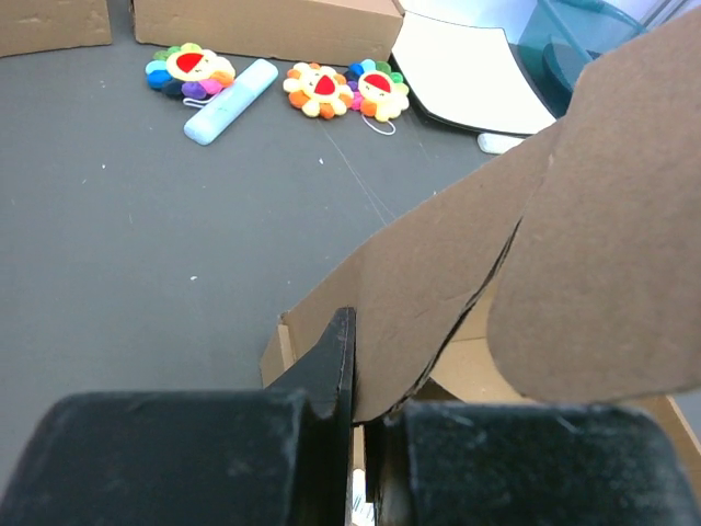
Query: Could you tell me how far apart the surface at [606, 31] and the surface at [125, 384] really are?
A. 44.2 centimeters B. 163.1 centimeters C. 313.3 centimeters D. 84.9 centimeters
Result: D
Query: Could you tell me how far apart the surface at [577, 58] and the surface at [457, 288] really are?
A. 58.5 centimeters B. 239.9 centimeters C. 118.5 centimeters
Result: A
Query: Could you tell me how far apart the surface at [83, 95] and the surface at [200, 45] really are?
A. 17.2 centimeters B. 11.9 centimeters
Result: B
Query: i need the depth for the surface at [457, 288]
A. 5.9 centimeters B. 8.9 centimeters
Result: B
Query: For the surface at [125, 384] and the surface at [200, 45], whose distance to the camera is larger?
A. the surface at [125, 384] B. the surface at [200, 45]
Result: B
